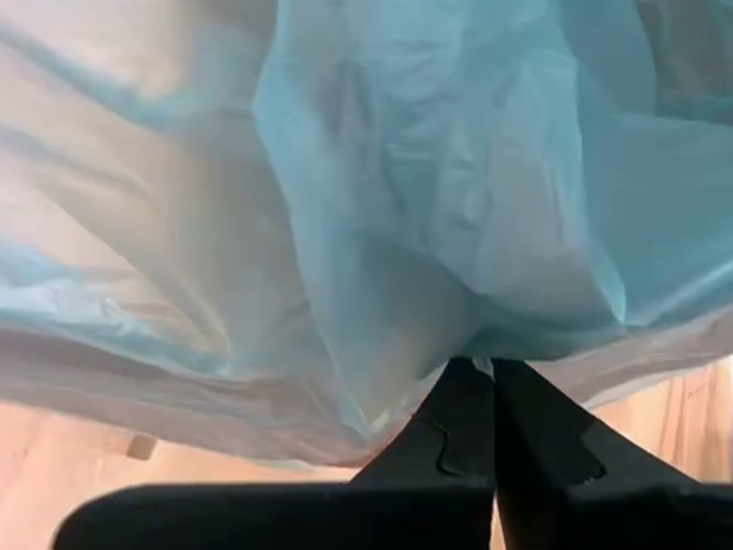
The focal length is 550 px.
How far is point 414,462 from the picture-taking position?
6.2cm

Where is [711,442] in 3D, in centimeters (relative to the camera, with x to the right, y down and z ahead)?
(24.3, 11.8, 35.7)

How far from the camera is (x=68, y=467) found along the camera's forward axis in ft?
0.801

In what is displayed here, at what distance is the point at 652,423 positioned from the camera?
0.345 metres

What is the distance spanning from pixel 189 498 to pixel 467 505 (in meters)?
0.018

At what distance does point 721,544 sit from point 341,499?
0.082 feet

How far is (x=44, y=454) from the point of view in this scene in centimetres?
24.3

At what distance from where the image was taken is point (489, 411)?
0.076 metres

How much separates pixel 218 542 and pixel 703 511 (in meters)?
0.031

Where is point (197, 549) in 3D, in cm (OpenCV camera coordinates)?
(-1.1, 1.8, 3.7)

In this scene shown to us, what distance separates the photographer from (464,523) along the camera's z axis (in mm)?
34

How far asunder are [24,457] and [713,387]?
413 millimetres

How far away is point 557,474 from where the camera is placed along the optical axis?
2.34 inches

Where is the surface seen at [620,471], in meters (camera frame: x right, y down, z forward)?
(0.028, 0.022, 0.057)

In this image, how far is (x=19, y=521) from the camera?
0.768 feet

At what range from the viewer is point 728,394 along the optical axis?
374mm
